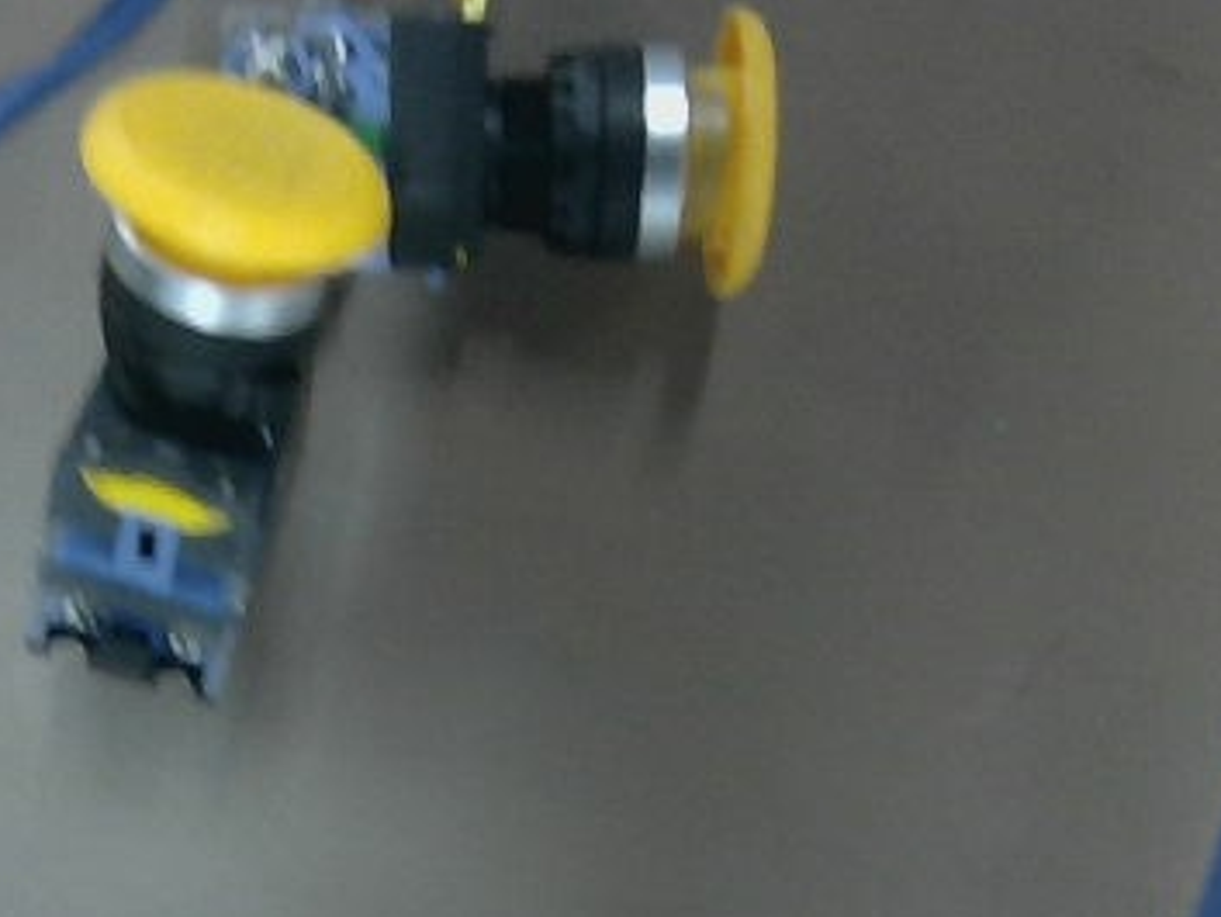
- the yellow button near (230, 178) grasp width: 1.7 in
